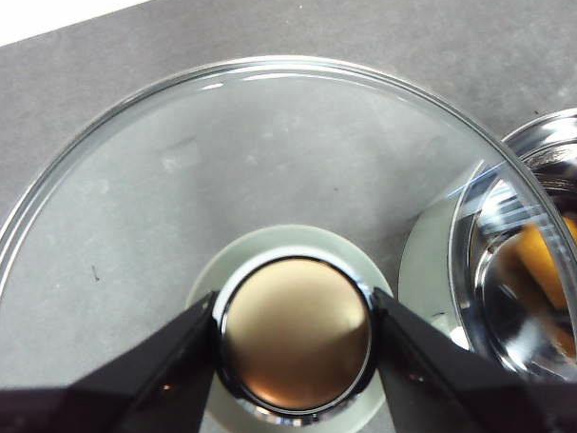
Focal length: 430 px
How much farther off is the surface at x=299, y=18 than the surface at x=60, y=217 in millimeters? Roughly is fine. Return JSON.

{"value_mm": 71}

Is the surface at x=269, y=394 further away from the camera than the surface at x=413, y=154? Return JSON.

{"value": false}

Calculate the distance from the surface at x=269, y=394 to the surface at x=413, y=154. (in millimeters) Roughly is fine. Return JSON.

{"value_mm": 374}

Tell me how far into the scene the surface at x=395, y=383 sits, measured from the camera. (in millimeters) Roughly is fine. Return JSON.

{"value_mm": 102}

Looking at this photo, what's the depth of the surface at x=0, y=337 in millimeters? Roughly is fine. Return JSON.

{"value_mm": 389}

What's the depth of the surface at x=486, y=403 in this frame in millimeters? Roughly is fine. Return JSON.

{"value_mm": 64}

how far away is the surface at x=395, y=383 from the surface at x=299, y=18
(in millimeters) Roughly is fine. Return JSON.

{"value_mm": 474}

